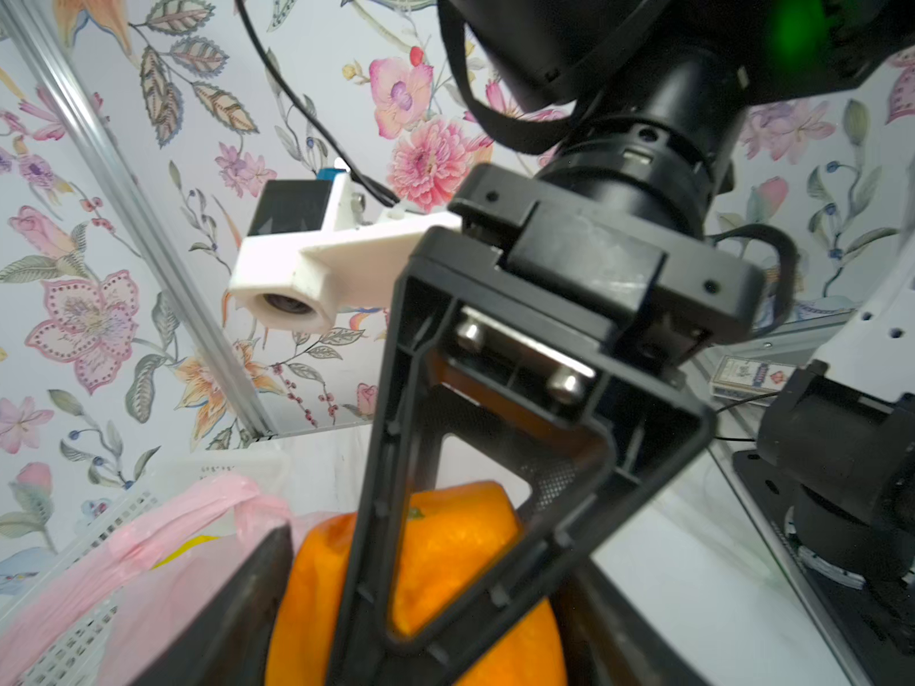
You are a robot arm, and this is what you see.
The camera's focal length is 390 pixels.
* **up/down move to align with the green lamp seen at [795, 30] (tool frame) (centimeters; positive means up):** 11.0
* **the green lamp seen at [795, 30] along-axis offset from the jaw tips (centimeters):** 6.5
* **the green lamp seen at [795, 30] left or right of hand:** right
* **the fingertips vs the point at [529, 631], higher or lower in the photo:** higher
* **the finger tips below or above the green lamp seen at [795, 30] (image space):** below
